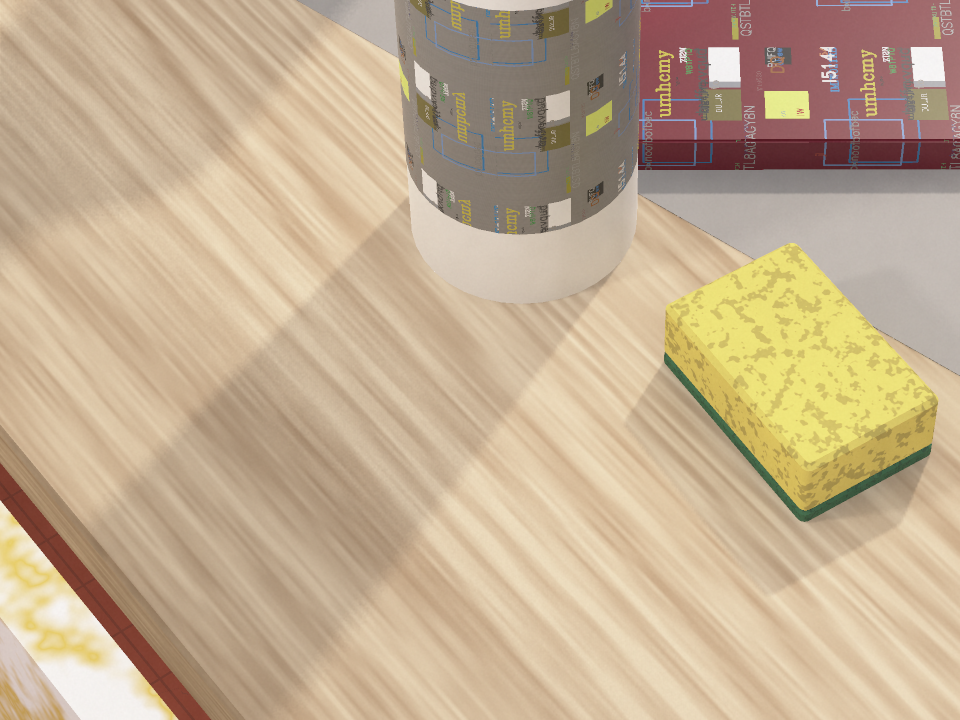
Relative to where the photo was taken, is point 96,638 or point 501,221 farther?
point 501,221

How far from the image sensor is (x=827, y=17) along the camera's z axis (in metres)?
1.175

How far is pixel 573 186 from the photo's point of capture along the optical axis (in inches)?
41.84

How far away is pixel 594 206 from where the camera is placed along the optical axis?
1.078 metres

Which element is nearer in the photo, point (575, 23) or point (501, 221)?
point (575, 23)

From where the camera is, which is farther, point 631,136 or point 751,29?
point 751,29

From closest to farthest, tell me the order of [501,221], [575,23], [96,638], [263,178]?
1. [96,638]
2. [575,23]
3. [501,221]
4. [263,178]

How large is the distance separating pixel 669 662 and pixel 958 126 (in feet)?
0.864

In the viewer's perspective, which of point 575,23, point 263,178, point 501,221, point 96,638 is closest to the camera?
point 96,638

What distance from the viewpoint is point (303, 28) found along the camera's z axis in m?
1.204

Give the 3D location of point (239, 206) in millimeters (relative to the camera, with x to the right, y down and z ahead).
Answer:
(-94, -60, 1144)

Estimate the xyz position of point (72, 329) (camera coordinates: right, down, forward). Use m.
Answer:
(-0.155, -0.012, 1.108)

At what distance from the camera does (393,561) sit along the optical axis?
103.6cm

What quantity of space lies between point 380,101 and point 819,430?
25.5 cm

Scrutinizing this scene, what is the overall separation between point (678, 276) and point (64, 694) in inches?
16.32

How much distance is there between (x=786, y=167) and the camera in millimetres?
1146

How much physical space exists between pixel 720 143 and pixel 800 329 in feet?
0.368

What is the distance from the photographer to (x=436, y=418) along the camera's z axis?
1076mm

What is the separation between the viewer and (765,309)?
3.477 feet

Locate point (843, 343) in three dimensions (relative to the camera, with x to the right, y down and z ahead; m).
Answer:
(0.131, -0.006, 1.049)

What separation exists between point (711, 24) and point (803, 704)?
311 millimetres

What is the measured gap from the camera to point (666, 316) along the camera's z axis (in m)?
1.066

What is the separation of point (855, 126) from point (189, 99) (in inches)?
10.54
